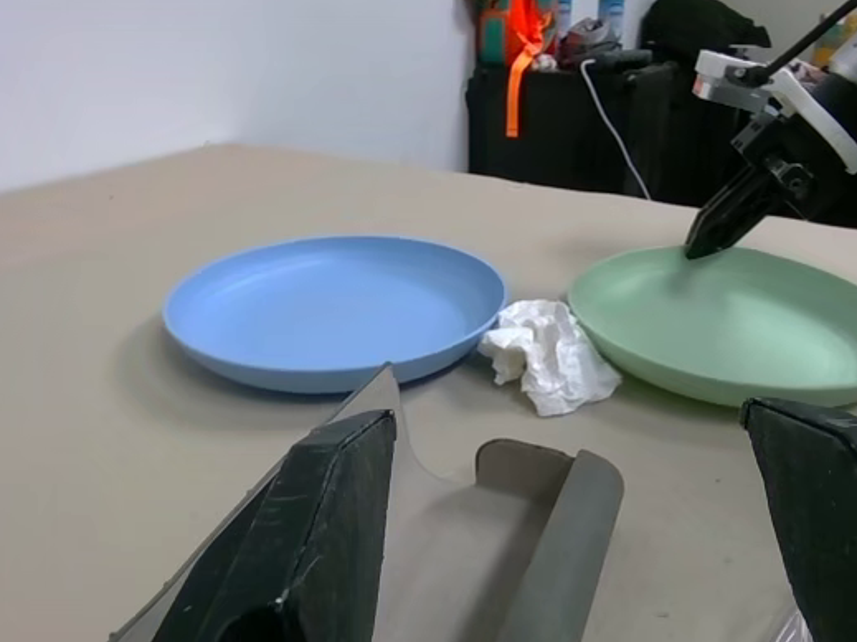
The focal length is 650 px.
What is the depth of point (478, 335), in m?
0.319
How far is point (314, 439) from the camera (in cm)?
8.3
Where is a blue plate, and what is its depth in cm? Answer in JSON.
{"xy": [349, 297], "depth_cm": 39.3}
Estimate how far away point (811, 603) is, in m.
0.082
